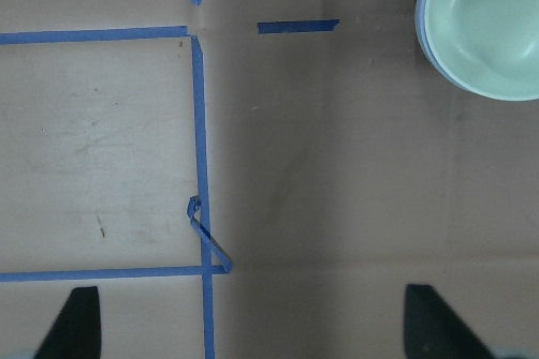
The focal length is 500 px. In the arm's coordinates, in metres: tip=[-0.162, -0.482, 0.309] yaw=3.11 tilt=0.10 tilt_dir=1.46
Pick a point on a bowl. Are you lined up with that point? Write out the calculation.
Bowl: at (486, 2)
Spot straight below the gripper: (232, 106)
Offset right in the picture: about 0.225 m
Offset up in the picture: about 0.094 m
Picture right, in the arm's axes = (cos(yaw), sin(yaw)) = (cos(3.11), sin(3.11)) = (-1.000, 0.032)
Picture up, in the arm's axes = (-sin(yaw), cos(yaw)) = (-0.032, -1.000)
Move = offset right * picture right + offset up * picture up = 0.225 * (-1.000, 0.032) + 0.094 * (-0.032, -1.000) = (-0.228, -0.087) m
Goal = tip + move = (-0.162, -0.482) + (-0.228, -0.087) = (-0.390, -0.569) m
Length of the move = sqrt((-0.228)^2 + (-0.087)^2) = 0.244 m
Lined up (within 0.02 m)? 0.244 >= 0.02, so no
